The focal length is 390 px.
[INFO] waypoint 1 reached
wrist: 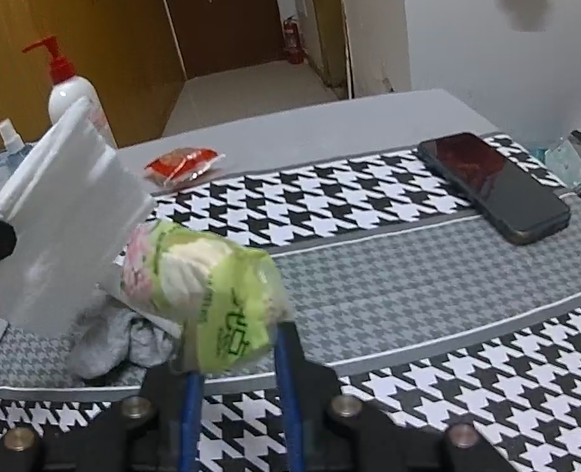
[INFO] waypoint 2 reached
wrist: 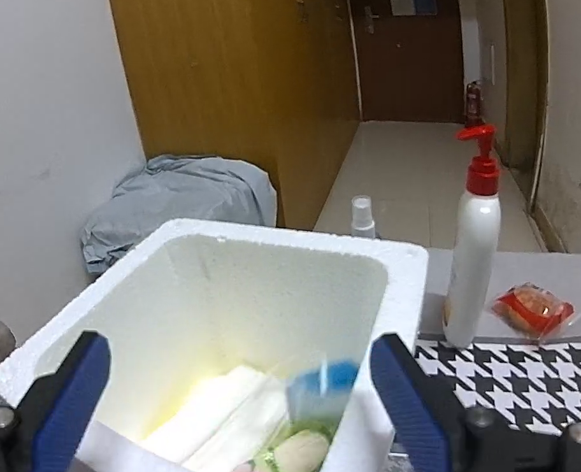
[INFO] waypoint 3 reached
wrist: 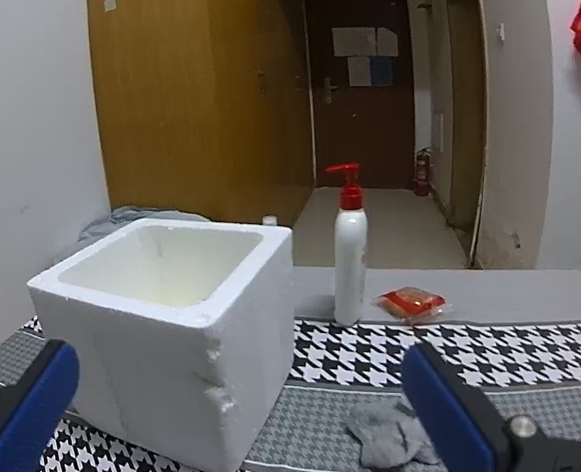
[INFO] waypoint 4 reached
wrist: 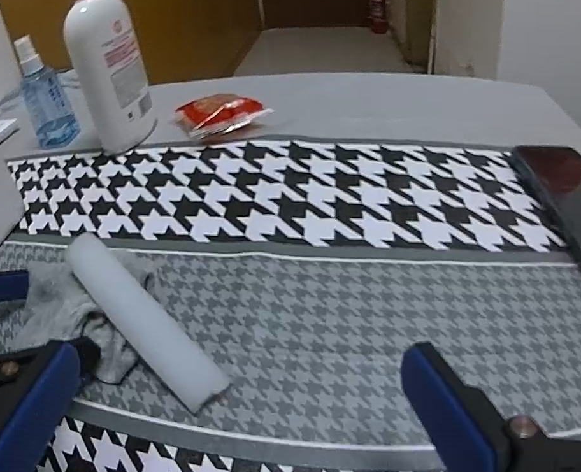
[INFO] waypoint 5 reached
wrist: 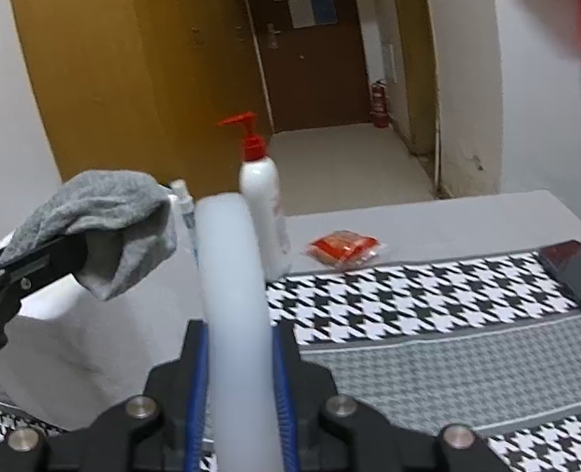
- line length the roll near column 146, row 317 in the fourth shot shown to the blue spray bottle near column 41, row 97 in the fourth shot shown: 12.2 in
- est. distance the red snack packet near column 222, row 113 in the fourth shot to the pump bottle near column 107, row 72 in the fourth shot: 4.1 in
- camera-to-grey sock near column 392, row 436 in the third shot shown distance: 11.9 in
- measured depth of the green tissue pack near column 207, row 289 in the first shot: 4.0 in
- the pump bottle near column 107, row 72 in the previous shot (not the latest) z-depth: 11.0 in
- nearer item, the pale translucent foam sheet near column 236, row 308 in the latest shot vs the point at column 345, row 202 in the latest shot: the pale translucent foam sheet near column 236, row 308 in the latest shot
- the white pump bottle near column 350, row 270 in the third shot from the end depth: 18.2 in
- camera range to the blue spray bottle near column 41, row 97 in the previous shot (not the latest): 12.9 in
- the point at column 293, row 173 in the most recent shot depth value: 114.3 in
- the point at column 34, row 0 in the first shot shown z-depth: 40.1 in
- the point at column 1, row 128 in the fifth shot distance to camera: 46.5 in
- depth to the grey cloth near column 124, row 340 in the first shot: 8.9 in
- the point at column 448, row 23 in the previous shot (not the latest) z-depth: 58.6 in
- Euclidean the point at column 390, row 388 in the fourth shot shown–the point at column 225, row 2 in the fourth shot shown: 107.6 in
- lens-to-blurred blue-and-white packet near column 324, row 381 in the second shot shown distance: 7.8 in
